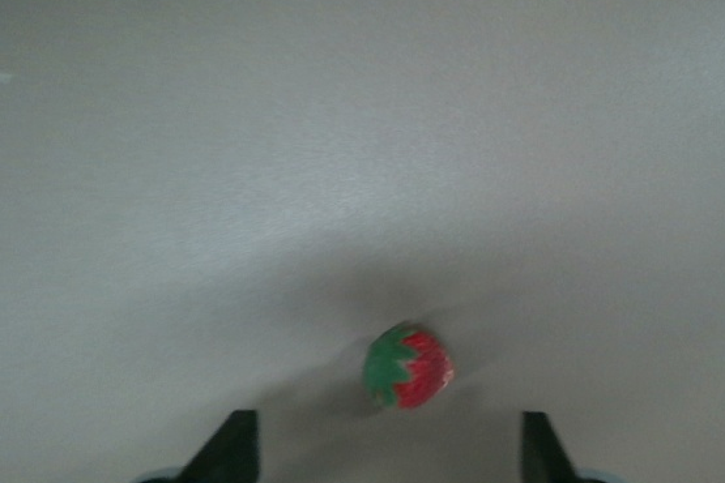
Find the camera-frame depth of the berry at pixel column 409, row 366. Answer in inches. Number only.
7.5
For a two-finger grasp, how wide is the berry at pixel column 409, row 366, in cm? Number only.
3.4
